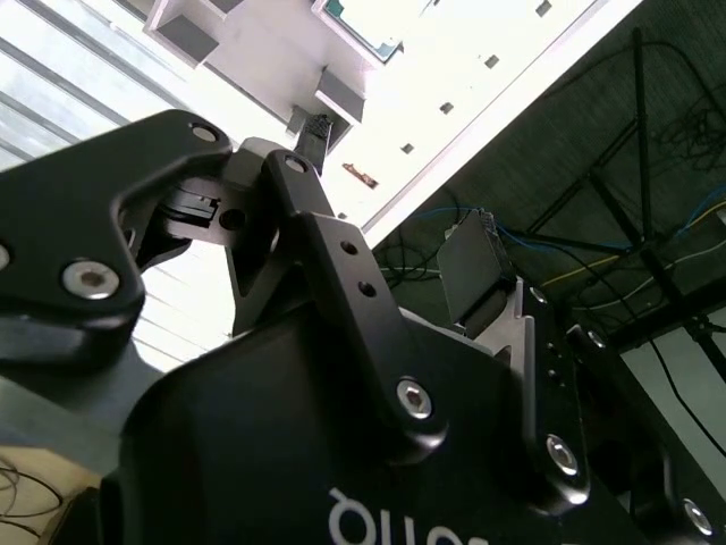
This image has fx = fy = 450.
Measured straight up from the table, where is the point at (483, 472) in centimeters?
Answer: Its height is 27.4 cm.
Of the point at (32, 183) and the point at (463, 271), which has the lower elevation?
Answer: It's the point at (463, 271).
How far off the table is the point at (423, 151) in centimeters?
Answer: Its height is 0.0 cm.
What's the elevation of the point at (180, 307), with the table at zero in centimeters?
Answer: It's 0.0 cm up.
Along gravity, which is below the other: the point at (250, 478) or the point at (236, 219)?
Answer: It's the point at (236, 219).
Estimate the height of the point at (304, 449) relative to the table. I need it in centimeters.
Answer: Its height is 27.8 cm.
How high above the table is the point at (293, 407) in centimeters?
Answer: Its height is 27.2 cm.
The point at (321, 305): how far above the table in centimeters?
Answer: It's 25.0 cm up.
